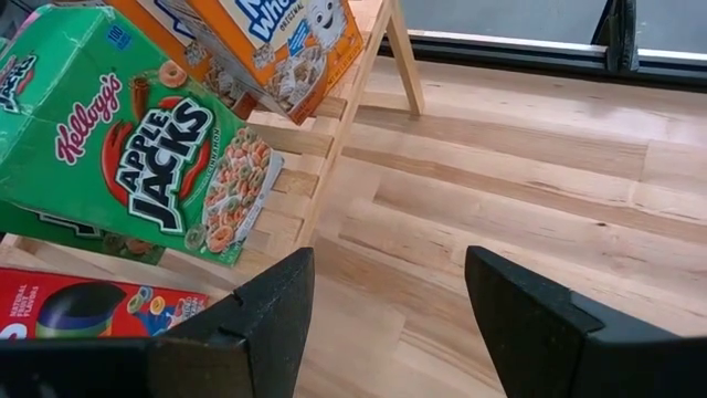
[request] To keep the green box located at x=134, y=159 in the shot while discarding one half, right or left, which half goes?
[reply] right
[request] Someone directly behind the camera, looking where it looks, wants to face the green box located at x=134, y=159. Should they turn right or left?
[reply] left
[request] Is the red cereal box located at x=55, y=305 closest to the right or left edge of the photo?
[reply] left
